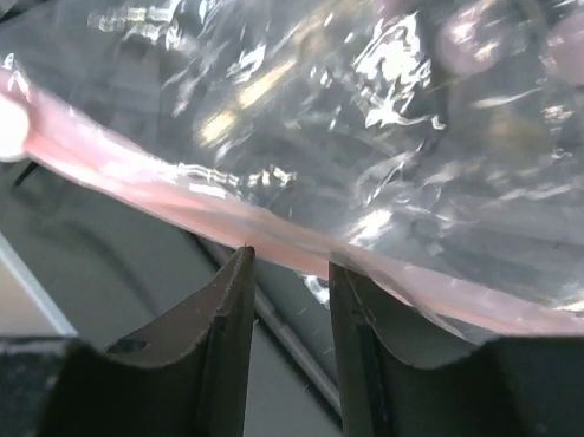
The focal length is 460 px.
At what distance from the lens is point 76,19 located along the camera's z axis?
234 mm

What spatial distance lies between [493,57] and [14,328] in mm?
347

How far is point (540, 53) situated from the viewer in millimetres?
181

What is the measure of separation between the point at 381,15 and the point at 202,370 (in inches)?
6.77

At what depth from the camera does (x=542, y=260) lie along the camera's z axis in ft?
0.661

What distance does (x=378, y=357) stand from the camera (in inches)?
2.84

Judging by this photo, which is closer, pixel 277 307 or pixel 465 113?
pixel 465 113

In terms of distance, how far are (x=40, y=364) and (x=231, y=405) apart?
6.8 centimetres

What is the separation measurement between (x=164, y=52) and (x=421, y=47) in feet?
0.398

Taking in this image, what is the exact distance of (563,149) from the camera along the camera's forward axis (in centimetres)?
18.8

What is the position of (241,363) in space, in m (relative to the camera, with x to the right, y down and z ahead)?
(-0.012, 0.035, 0.114)

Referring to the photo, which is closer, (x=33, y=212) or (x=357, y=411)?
(x=357, y=411)

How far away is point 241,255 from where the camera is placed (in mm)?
139

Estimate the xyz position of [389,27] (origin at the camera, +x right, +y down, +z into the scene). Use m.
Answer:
(0.041, -0.081, 0.192)

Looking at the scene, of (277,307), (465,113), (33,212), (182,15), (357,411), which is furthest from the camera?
(33,212)

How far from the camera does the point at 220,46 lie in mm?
218

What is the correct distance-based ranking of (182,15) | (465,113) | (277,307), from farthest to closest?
(277,307) > (182,15) > (465,113)

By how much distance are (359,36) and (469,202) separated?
89mm

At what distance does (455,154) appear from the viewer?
203mm

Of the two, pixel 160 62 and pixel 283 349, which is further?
pixel 283 349

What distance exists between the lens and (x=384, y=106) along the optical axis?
20.6 cm

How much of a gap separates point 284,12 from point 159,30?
2.52 inches

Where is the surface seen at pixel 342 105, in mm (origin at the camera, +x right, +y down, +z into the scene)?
(23, -52, 211)
